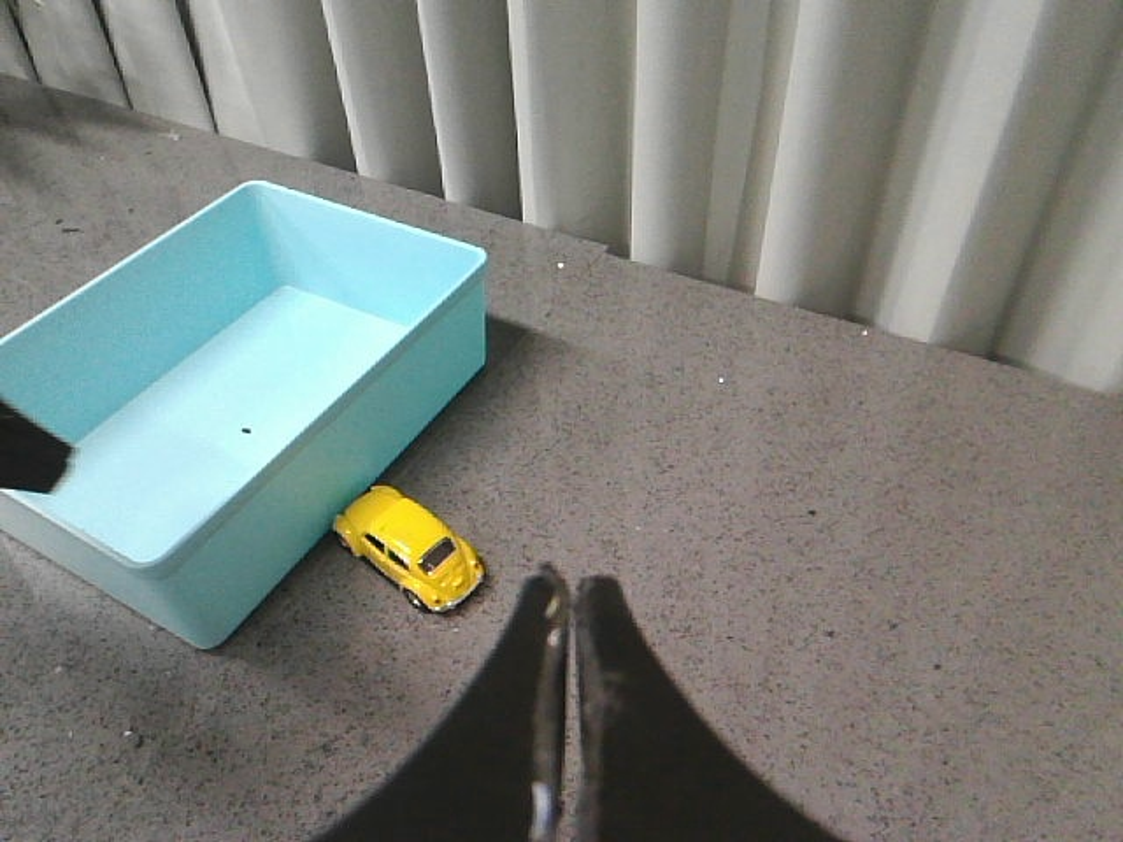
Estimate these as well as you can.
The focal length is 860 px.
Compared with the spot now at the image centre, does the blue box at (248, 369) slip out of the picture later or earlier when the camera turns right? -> Earlier.
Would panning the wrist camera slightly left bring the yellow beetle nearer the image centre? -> Yes.
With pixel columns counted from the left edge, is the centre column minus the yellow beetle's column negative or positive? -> Positive.
